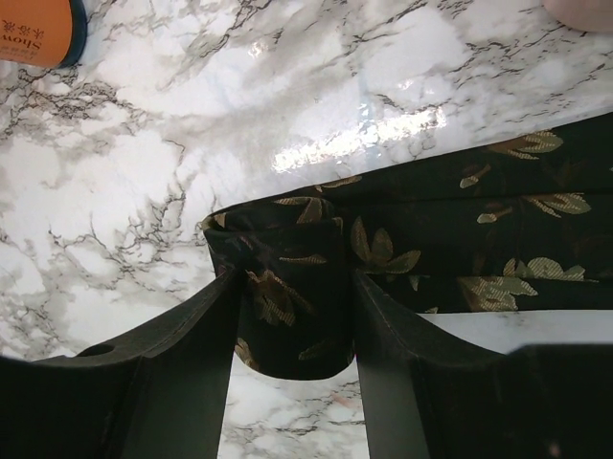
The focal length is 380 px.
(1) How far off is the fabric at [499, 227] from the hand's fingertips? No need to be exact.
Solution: about 8 cm
